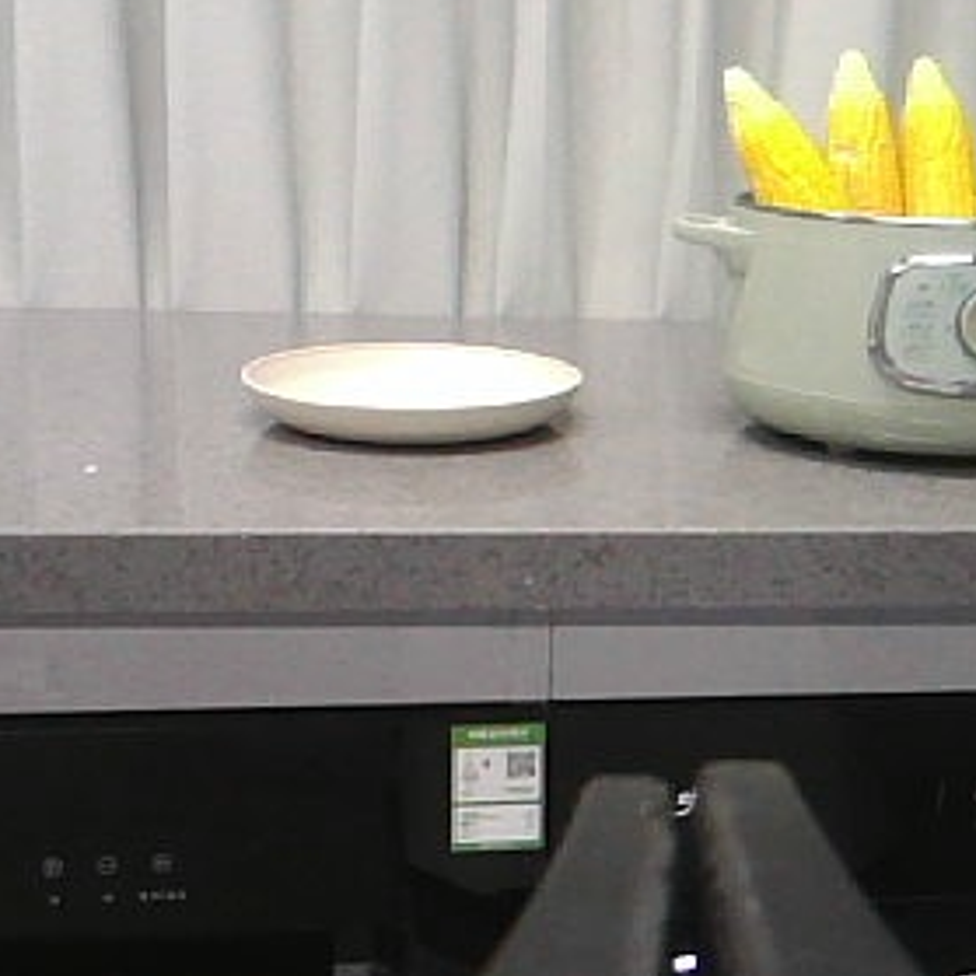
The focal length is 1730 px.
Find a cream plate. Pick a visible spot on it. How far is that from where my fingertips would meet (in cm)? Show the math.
Where the fingertips would meet: pixel (678, 884), depth ≈ 12.0 cm
Cream plate: pixel (404, 411), depth ≈ 92.6 cm
Forward = object depth − fingertip depth = 92.6 − 12.0 = 80.6 cm
Right of the fingertips ≈ -14.5 cm
Down from the fingertips ≈ -5.1 cm
Total distance = √(forward² + right² + down²) = √(80.6² + (-14.5)² + (-5.1)²) = 82.1 cm
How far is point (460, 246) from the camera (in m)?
1.418
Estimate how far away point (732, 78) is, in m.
1.026
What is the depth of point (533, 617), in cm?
82.3
